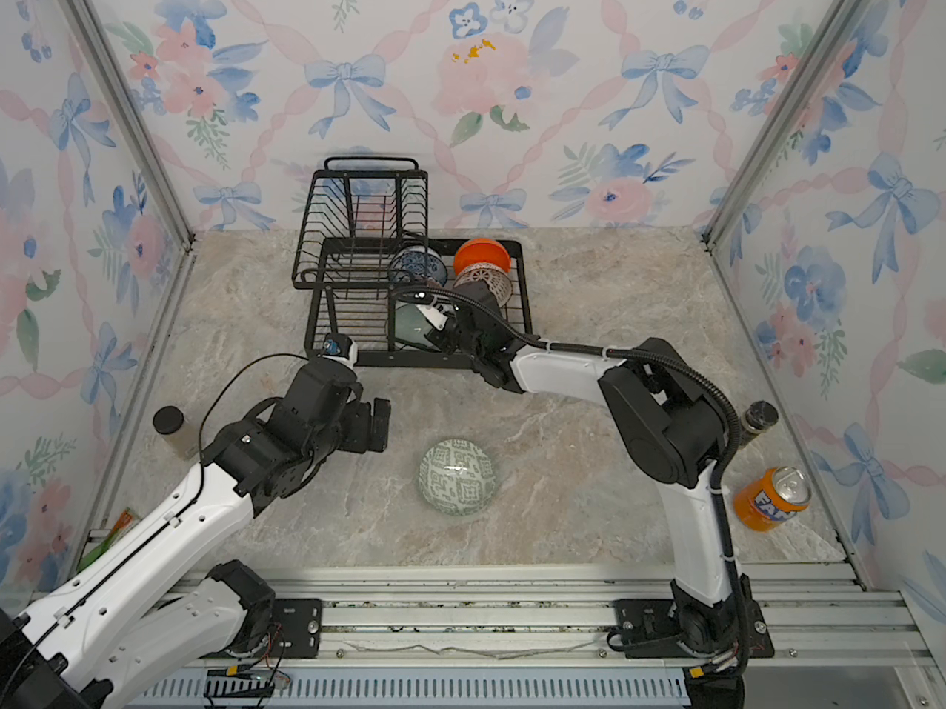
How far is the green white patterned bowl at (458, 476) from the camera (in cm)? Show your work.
Edge pixels: (430, 449), (485, 504)
Physical size ~ 11.7 cm
Size in pixels = sqrt((485 - 430)**2 + (504 - 449)**2) = 78 px
Focal length ~ 550 px
Depth = focal length * physical size / size in pixels = 550 * 11.7 / 78 = 82.5 cm
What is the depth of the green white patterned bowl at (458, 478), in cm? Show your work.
Edge pixels: (430, 505), (485, 450)
Physical size ~ 11.8 cm
Size in pixels = sqrt((485 - 430)**2 + (505 - 450)**2) = 78 px
Depth = focal length * physical size / size in pixels = 550 * 11.8 / 78 = 83.2 cm
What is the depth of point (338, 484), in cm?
88.1
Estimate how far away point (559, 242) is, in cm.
123.4
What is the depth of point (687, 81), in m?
0.99
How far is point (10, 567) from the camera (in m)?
0.73
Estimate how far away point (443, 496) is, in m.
0.86
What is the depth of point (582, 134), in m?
1.08
